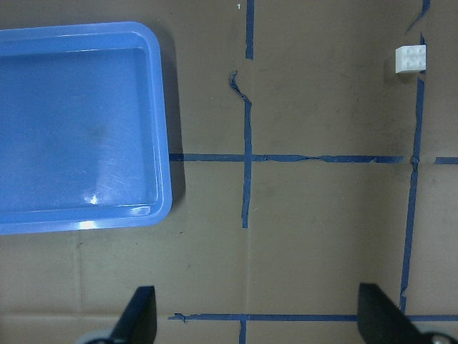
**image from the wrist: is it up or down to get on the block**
Up, toward the block.

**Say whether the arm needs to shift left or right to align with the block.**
Confirmed: right.

